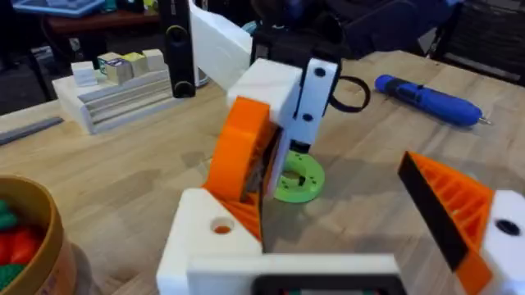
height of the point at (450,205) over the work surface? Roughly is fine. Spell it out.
Two hundred fifteen millimetres.

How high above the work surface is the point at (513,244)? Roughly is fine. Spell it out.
Two hundred twenty-three millimetres.

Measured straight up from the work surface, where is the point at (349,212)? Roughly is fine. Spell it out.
Zero millimetres.

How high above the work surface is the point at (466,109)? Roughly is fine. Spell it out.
Thirty-eight millimetres.

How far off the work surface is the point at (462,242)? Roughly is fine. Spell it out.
Two hundred fifteen millimetres.

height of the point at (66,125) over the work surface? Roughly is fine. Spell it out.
Zero millimetres.

